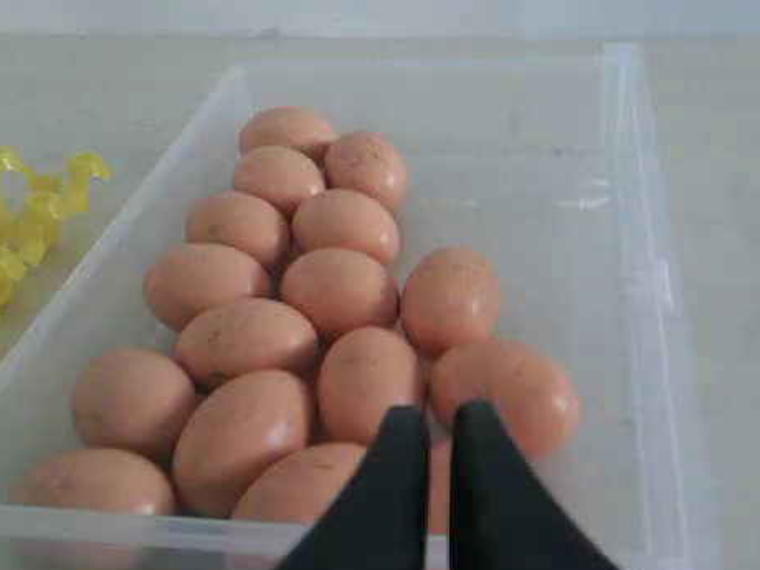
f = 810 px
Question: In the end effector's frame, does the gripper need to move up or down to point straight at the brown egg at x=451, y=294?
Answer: Down.

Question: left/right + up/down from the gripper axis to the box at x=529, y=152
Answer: 6.0 centimetres right / 5.5 centimetres down.

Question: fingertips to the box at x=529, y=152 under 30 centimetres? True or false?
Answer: False.

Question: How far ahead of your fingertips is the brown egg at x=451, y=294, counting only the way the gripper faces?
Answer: 20.9 centimetres.

